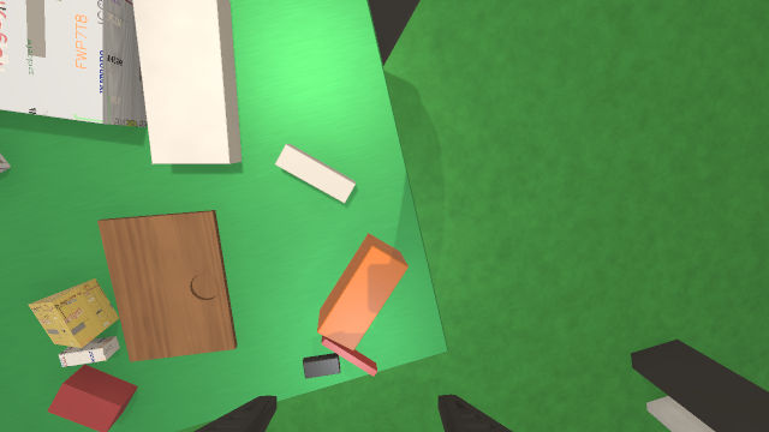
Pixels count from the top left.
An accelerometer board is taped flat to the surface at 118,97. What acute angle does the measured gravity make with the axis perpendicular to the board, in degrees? 90
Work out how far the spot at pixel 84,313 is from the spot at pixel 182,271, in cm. 10.8
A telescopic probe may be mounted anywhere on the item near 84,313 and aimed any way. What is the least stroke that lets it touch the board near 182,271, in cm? 0.6
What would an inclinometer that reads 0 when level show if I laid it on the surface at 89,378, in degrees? 90
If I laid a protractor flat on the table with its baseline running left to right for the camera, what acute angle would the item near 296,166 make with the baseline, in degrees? 31
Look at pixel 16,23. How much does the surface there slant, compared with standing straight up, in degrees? 90
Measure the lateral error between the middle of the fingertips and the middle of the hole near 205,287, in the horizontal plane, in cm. 19.5
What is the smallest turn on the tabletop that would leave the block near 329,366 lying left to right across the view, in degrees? 5
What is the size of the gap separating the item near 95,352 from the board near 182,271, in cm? 1.4
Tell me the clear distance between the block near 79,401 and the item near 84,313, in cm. 4.0
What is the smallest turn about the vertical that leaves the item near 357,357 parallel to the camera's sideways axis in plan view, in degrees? 38
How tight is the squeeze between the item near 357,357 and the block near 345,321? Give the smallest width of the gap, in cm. 2.4
